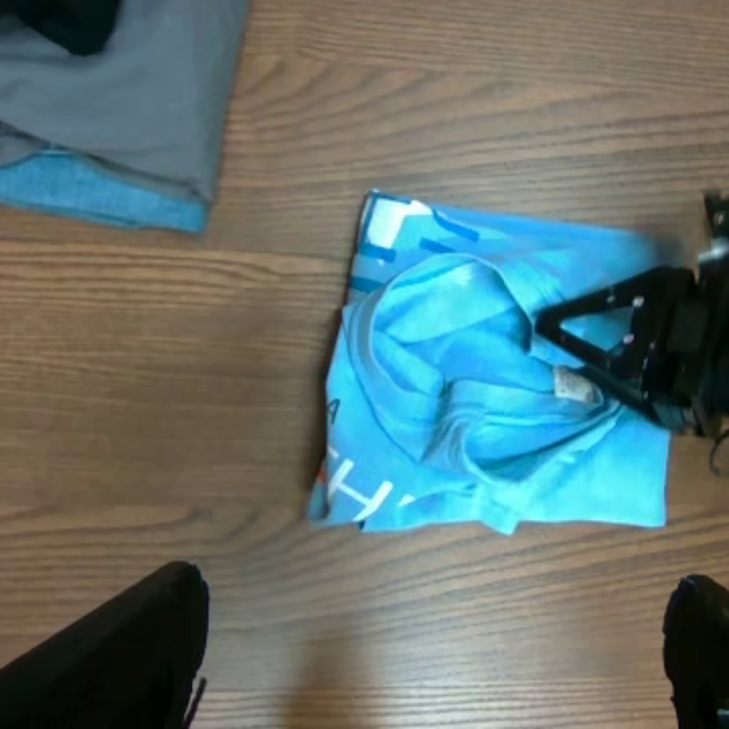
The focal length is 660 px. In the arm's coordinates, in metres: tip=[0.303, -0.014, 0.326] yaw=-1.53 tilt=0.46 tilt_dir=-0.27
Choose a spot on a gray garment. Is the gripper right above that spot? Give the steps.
Gray garment: at (5, 98)
Going straight down, the gripper lands at: (366, 413)
Gap right in the image ≈ -0.183 m
Gap up in the image ≈ 0.161 m
Image right, in the arm's axes = (cos(yaw), sin(yaw)) = (cos(-1.53), sin(-1.53)) = (0.041, -0.999)
Image up, in the arm's axes = (-sin(yaw), cos(yaw)) = (0.999, 0.041)
Move = gap right * image right + gap up * image up = -0.183 * (0.041, -0.999) + 0.161 * (0.999, 0.041) = (0.153, 0.189) m
Goal = tip + move = (0.303, -0.014) + (0.153, 0.189) = (0.456, 0.175) m
Distance to move = sqrt(0.153^2 + 0.189^2) = 0.243 m
Lined up (within 0.02 m)? 0.243 >= 0.02, so no
